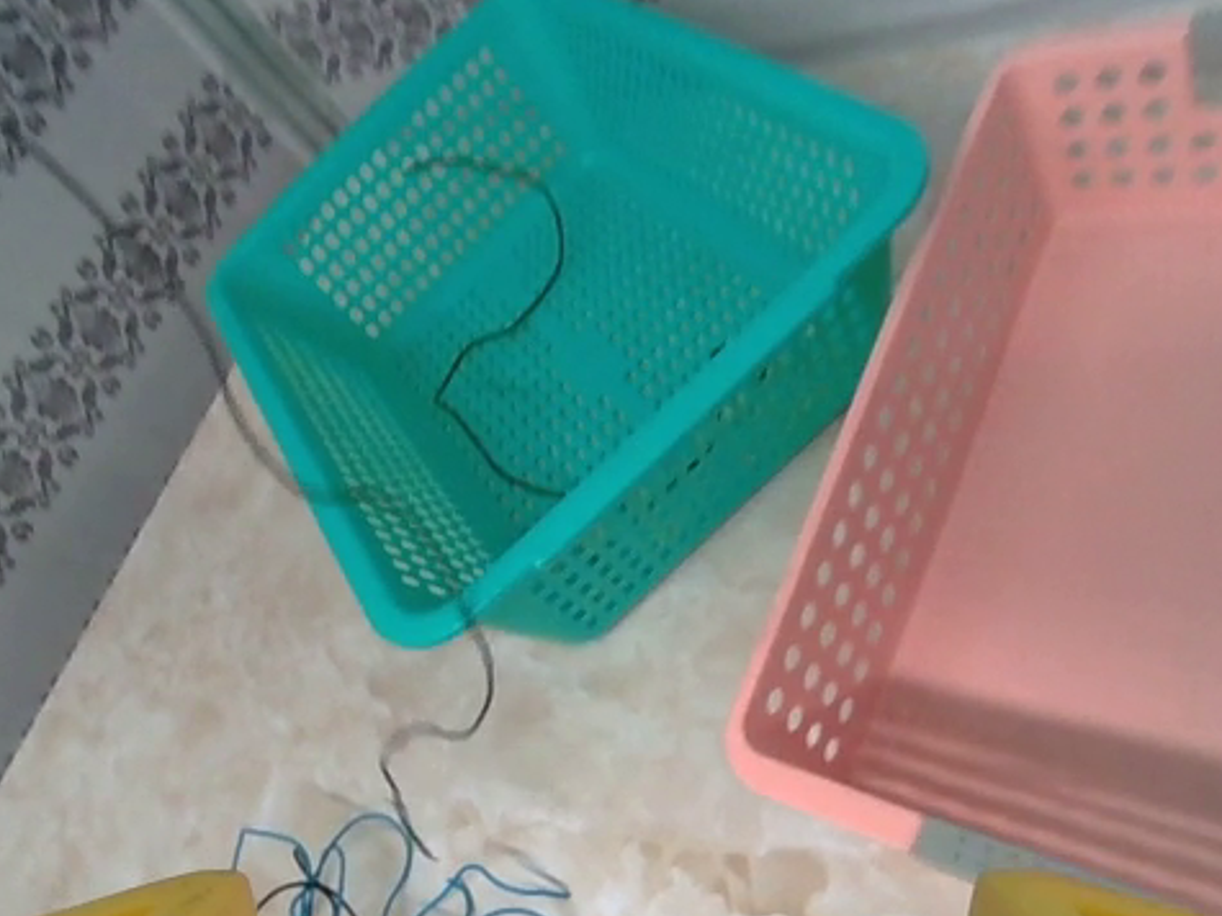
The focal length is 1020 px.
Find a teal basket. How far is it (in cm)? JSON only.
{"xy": [719, 207], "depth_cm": 51.4}
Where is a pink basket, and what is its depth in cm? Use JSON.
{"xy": [1102, 618], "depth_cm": 34.1}
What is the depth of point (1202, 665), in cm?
31.9
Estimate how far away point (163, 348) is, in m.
0.757
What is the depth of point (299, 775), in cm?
50.1
